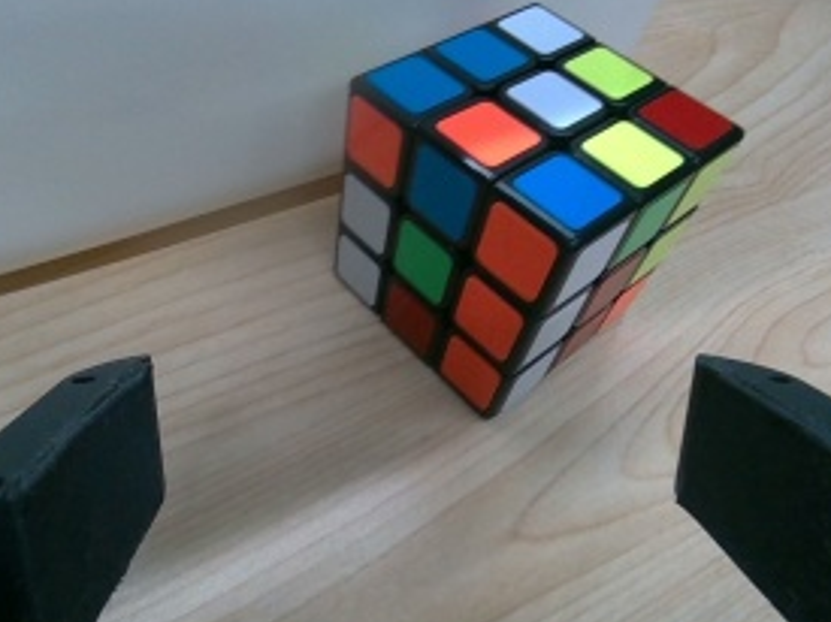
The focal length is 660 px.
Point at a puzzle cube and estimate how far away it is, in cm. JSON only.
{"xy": [536, 161], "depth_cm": 11.3}
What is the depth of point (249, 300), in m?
0.163
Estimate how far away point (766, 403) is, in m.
0.077
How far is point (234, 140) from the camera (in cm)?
14.8
